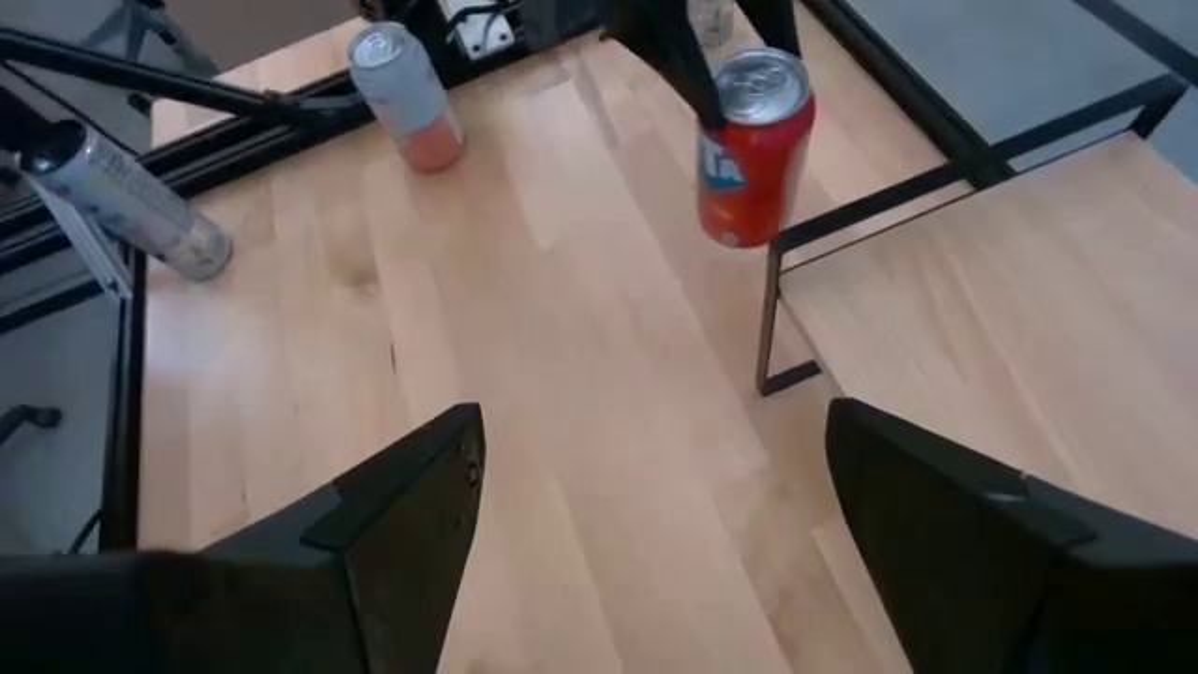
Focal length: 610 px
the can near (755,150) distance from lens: 32.4 centimeters.
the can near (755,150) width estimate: 6.2 centimeters.
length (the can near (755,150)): 12.0 centimeters.
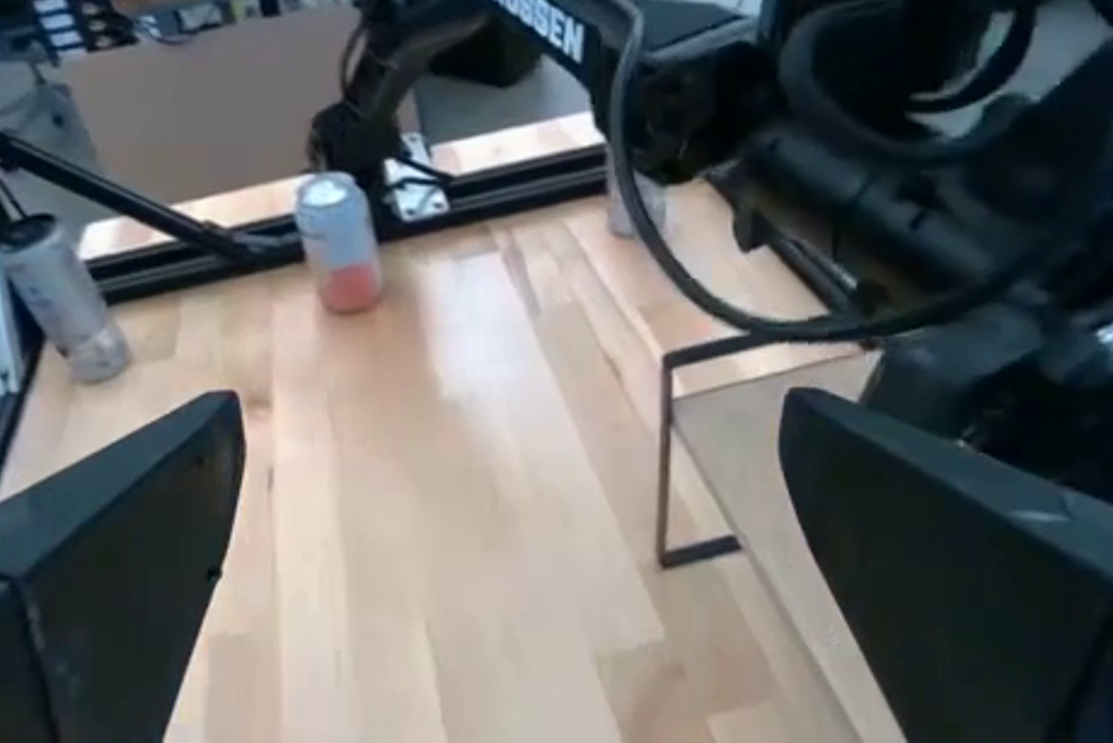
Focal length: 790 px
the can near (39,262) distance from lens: 64.5 centimeters.
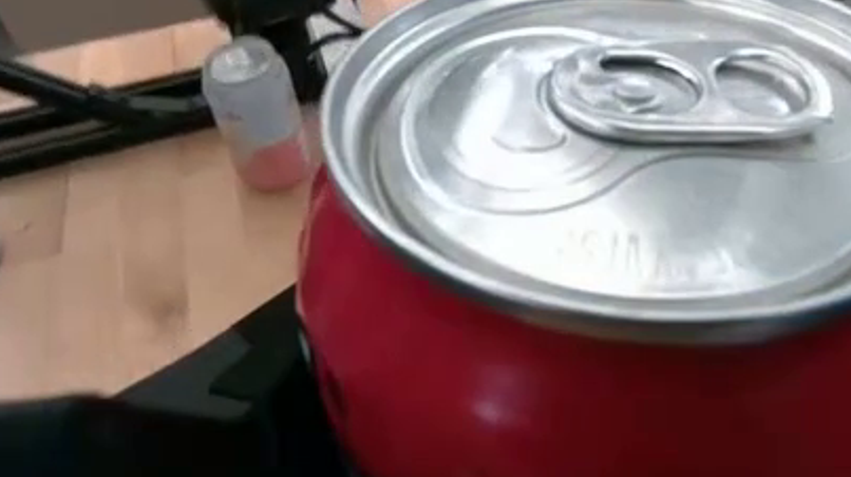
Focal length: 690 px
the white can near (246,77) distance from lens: 51.5 centimeters.
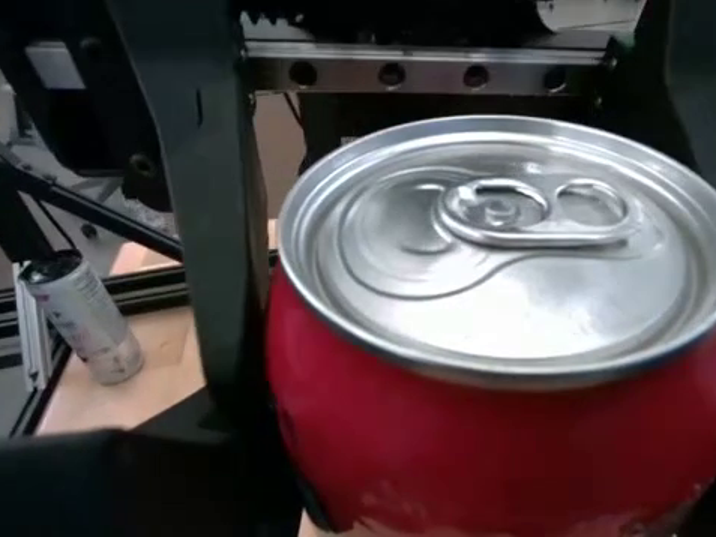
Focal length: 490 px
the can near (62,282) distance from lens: 47.6 centimeters.
